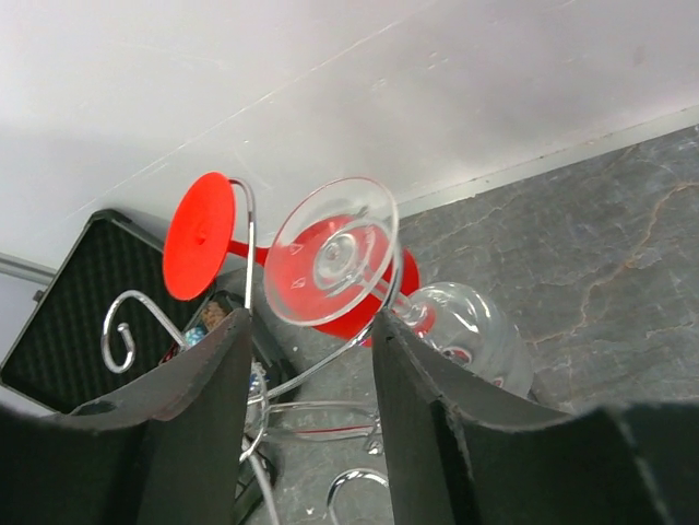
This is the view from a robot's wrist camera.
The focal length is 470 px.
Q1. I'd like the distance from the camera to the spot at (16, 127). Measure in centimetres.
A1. It's 51.0 centimetres away.

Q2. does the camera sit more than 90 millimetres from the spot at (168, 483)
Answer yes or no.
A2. No

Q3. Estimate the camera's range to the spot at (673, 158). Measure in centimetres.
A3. It's roughly 45.7 centimetres from the lens.

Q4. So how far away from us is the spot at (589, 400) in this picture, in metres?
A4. Its depth is about 0.430 metres.

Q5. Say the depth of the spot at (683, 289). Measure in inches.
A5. Estimated at 16.5 inches.

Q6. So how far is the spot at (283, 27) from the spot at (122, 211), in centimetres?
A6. Close to 42.2 centimetres.

